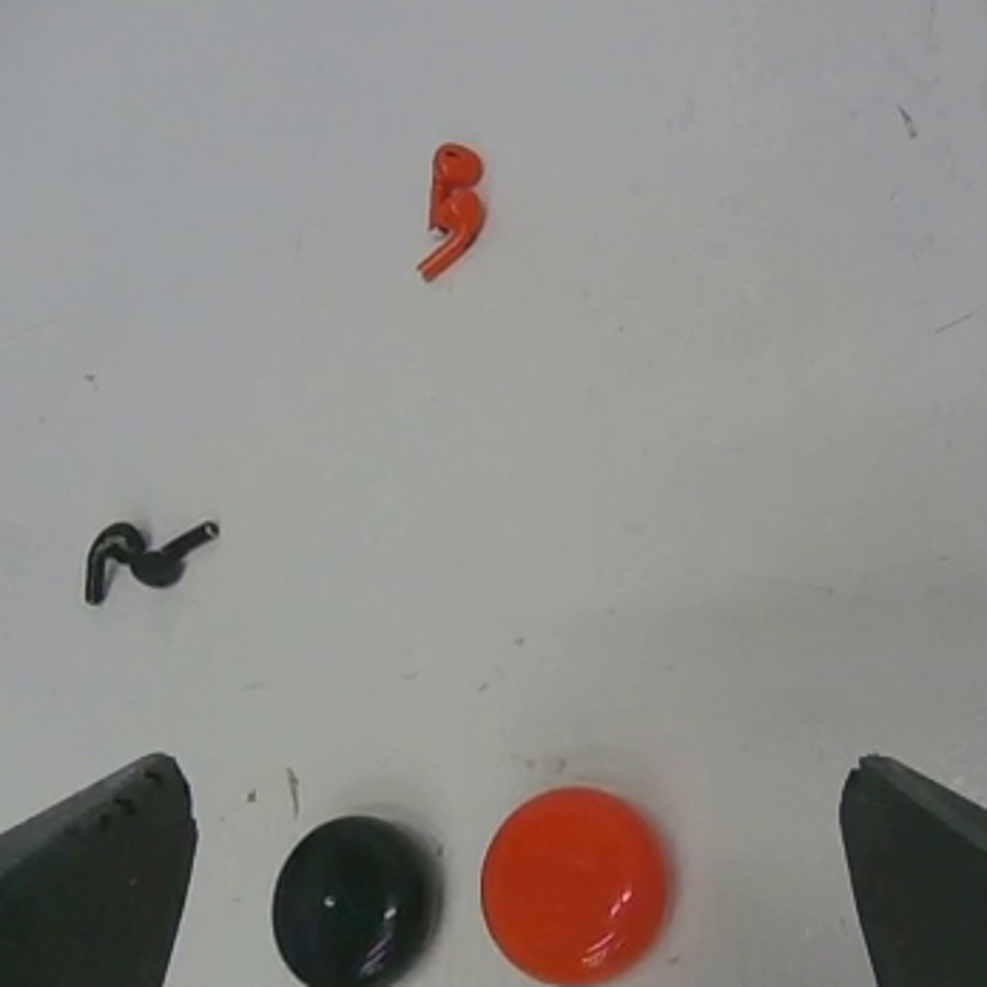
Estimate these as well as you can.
Do you know how wide the red disc at pixel column 573, row 871 is? A rough figure will do. Spell it out.
Answer: Five centimetres
How far apart are the black disc at pixel column 359, row 886 and the red disc at pixel column 573, row 871 in real space, point to point? A rough figure will do. Spell it out.
Answer: Six centimetres
Give the depth of the black disc at pixel column 359, row 886 relative to the camera. A rough figure will do. Spell it out.
Answer: Twenty-nine centimetres
